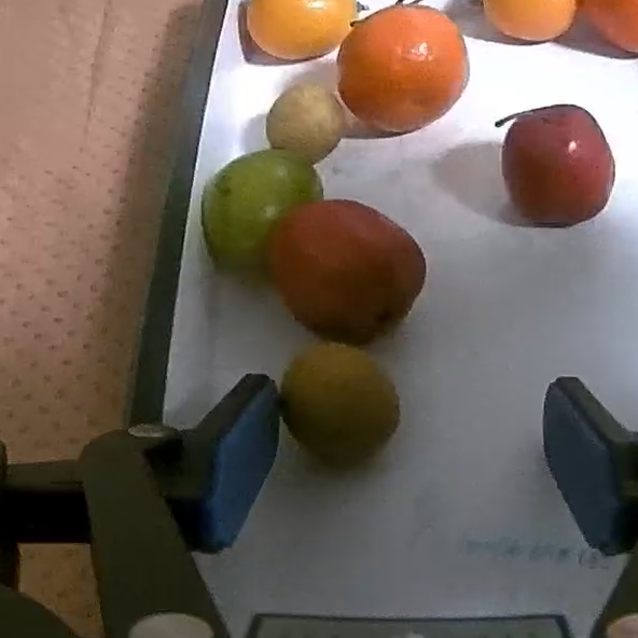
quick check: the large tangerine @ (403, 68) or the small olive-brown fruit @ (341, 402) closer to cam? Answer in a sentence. The nearer to the camera, of the large tangerine @ (403, 68) and the small olive-brown fruit @ (341, 402), is the small olive-brown fruit.
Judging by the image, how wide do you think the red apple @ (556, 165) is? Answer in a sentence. To fit around the red apple @ (556, 165), the fingers should spread 29 millimeters.
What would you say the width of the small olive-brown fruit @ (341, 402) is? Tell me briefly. For the small olive-brown fruit @ (341, 402), the width is 26 millimeters.
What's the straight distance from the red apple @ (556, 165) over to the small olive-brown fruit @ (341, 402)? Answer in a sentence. The estimated distance from the small olive-brown fruit @ (341, 402) to the red apple @ (556, 165) is 83 millimeters.
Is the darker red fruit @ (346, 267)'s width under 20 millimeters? no
